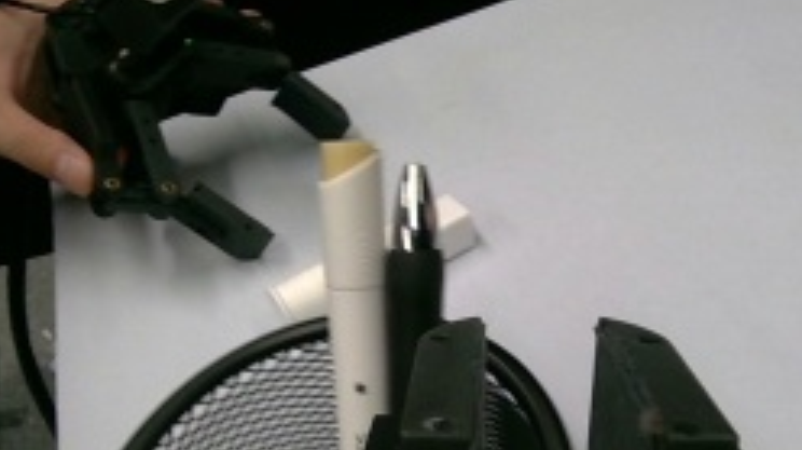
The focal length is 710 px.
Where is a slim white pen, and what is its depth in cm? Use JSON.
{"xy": [350, 163], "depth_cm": 13.1}
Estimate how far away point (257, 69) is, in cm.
35.6
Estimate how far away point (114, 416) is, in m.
0.274
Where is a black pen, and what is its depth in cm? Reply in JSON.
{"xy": [415, 280], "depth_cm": 13.0}
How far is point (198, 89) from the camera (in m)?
0.350
